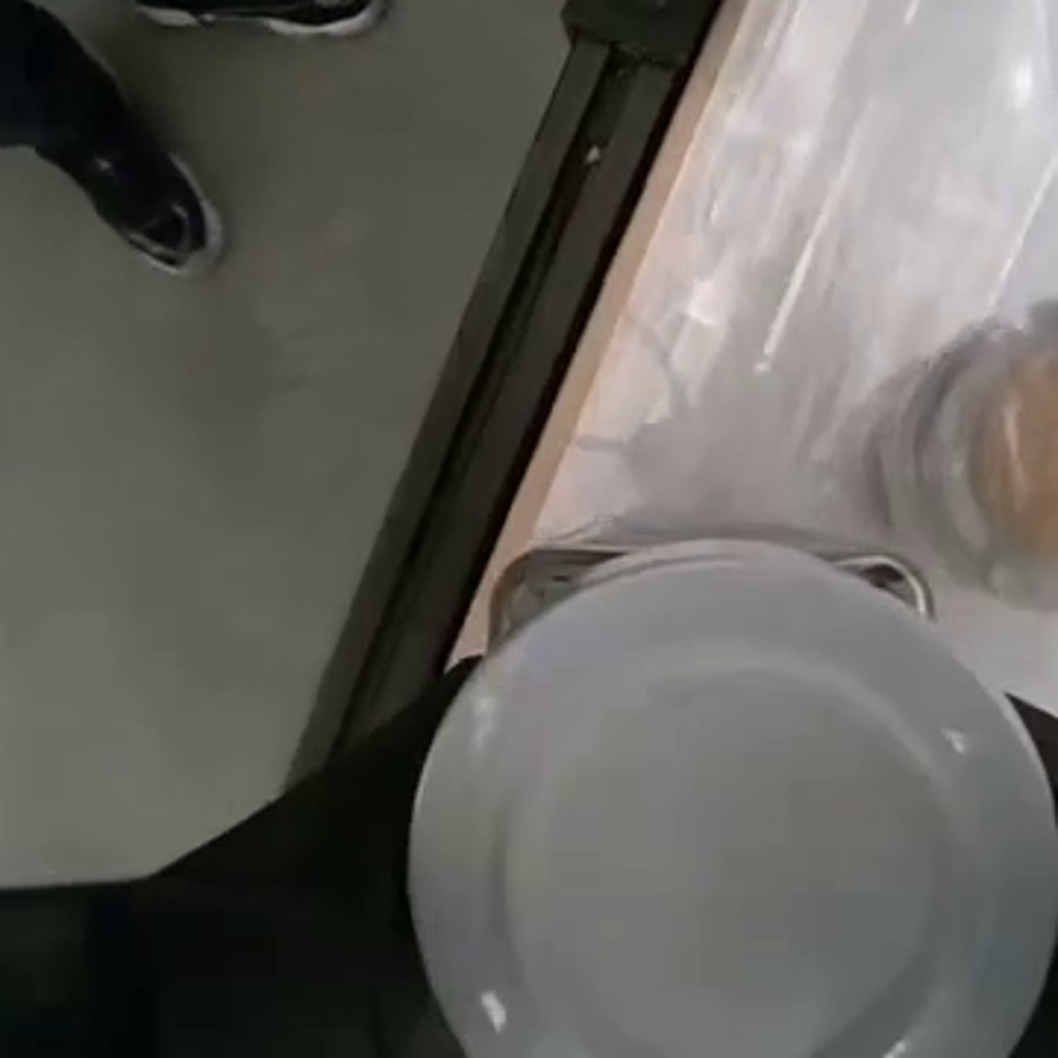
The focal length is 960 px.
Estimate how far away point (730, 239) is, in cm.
18.1
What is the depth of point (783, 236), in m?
0.180
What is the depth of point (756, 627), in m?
0.068
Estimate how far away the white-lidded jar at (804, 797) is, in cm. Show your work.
Physical span ≈ 4.6 cm
Endpoints: (415, 797), (1053, 797)
Apparent span = 1053 - 415 = 638 px
Distance = focal length * physical span / apparent span = 960 * 4.6 / 638 = 6.9 cm
